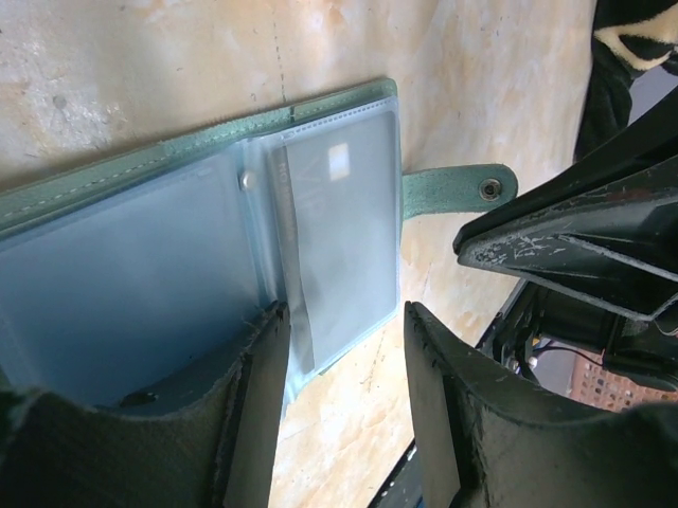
<question>Out of pixel 591,448 and pixel 275,315, which one is the farther away?</question>
<answer>pixel 275,315</answer>
<question>is pixel 660,223 behind pixel 35,269 depth-wise</question>
<answer>yes</answer>
<question>What distance is pixel 384,457 from the camera at (centimetres)?</question>
<answer>26.1</answer>
<question>Of the two, pixel 564,332 and pixel 123,69, which one is farther back?</question>
<answer>pixel 564,332</answer>
<question>Length of the straight line joining pixel 275,315 and pixel 591,448 (centimetres)?</question>
<answer>9.6</answer>
